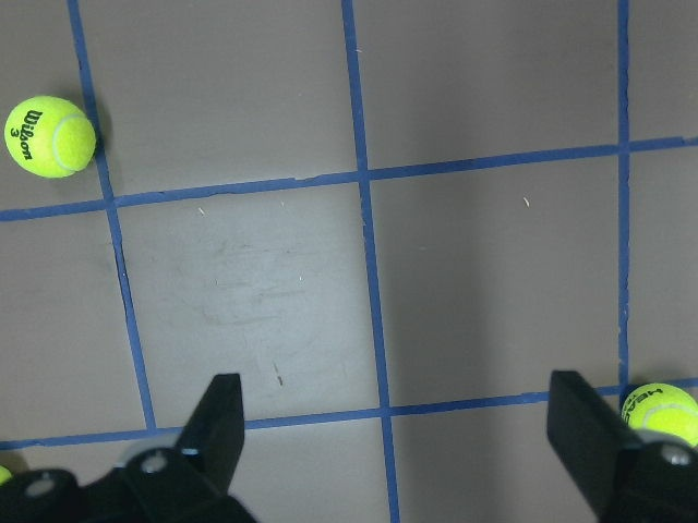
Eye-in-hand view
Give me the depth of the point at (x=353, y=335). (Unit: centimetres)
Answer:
50.1
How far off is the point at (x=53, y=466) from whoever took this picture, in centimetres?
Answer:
53.0
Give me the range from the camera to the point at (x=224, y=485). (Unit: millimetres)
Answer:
125
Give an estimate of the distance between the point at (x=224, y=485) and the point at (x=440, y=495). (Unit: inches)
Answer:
18.4
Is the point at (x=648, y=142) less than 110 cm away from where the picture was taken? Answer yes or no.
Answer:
yes
